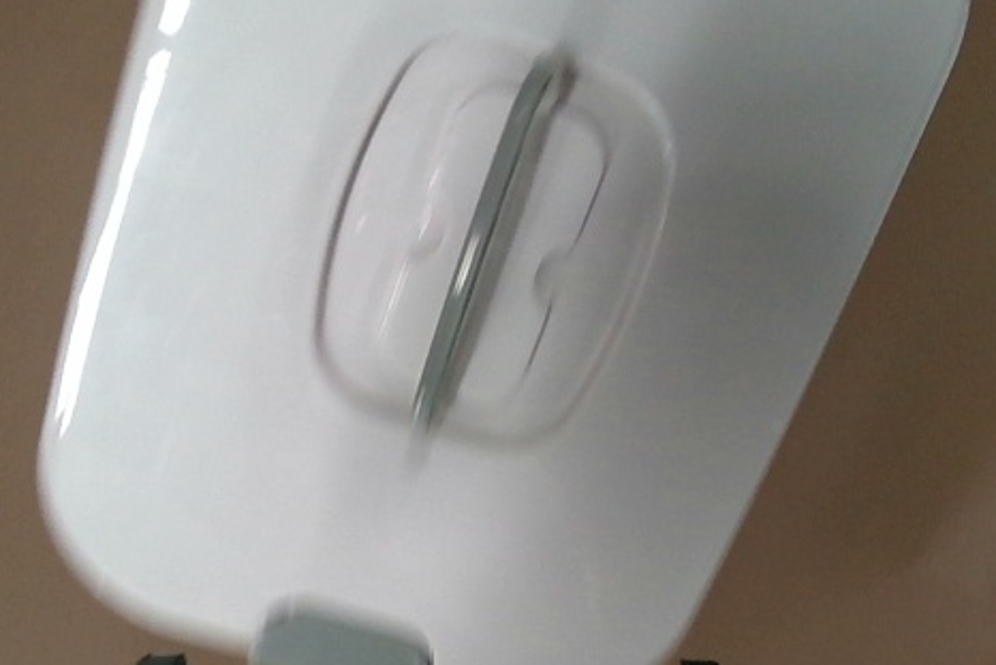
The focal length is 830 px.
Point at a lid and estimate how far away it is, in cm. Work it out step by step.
Location: (503, 253)
Opposite edges: (108, 143), (836, 316)
Span in the image = sqrt((836 - 108)**2 + (316 - 143)**2) = 748 px
Real span ~ 24.8 cm
Distance from the camera = focal length * real span / span in the image = 830 * 24.8 / 748 = 27.5 cm
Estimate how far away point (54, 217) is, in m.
0.39
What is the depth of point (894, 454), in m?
0.46
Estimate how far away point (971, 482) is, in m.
0.47
